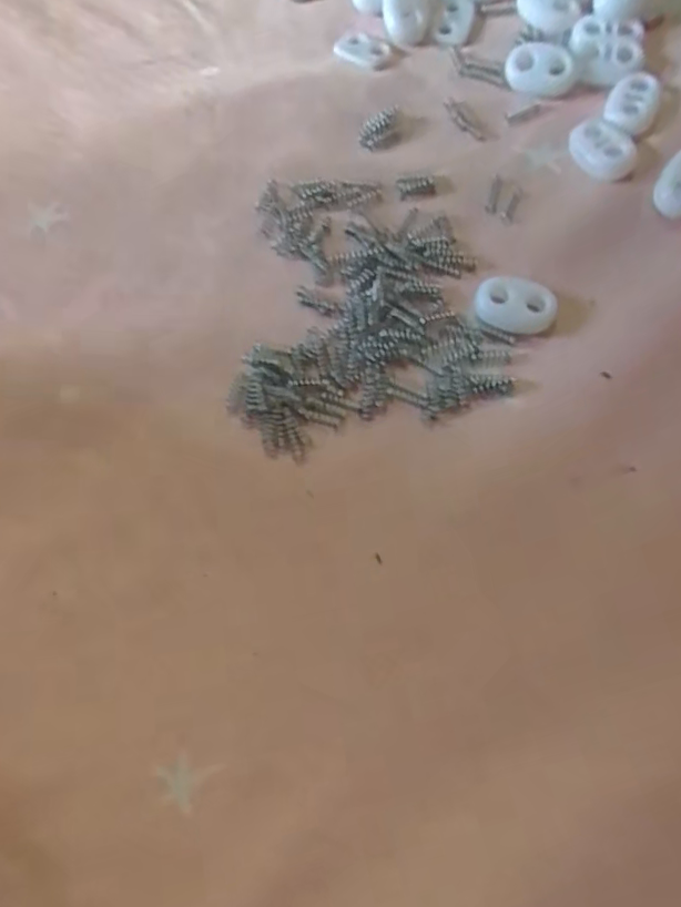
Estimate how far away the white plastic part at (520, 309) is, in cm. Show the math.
Edge pixels: (472, 306), (557, 306)
Actual size ≈ 2.4 cm
Apparent size = 557 - 472 = 85 px
Focal length ≈ 640 px
Distance = focal length × actual size / apparent size = 640 × 2.4 / 85 = 18.1 cm
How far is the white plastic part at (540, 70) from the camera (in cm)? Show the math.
Edge pixels: (504, 69), (576, 69)
Actual size ≈ 2.3 cm
Apparent size = 576 - 504 = 72 px
Distance = focal length × actual size / apparent size = 640 × 2.3 / 72 = 20.4 cm
